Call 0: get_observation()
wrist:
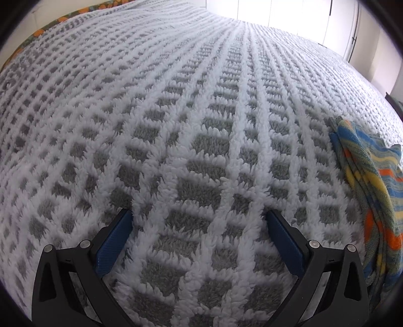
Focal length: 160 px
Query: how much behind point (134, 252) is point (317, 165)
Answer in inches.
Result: 1.3 inches.
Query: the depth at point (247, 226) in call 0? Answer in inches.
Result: 3.0 inches.
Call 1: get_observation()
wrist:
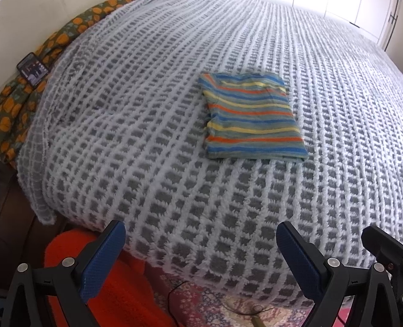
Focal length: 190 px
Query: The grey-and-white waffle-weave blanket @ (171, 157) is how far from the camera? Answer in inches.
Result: 12.5 inches.
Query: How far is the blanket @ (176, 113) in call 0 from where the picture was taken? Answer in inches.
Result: 4.8 inches.
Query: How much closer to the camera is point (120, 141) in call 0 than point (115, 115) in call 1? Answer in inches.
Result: 10.6 inches.
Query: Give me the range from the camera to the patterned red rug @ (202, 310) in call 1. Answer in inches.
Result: 21.3 inches.
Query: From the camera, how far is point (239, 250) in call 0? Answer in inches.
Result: 2.7 inches.
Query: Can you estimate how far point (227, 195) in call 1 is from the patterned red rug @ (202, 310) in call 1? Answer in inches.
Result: 22.5 inches.
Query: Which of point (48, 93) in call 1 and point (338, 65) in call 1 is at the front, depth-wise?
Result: Point (48, 93) in call 1.
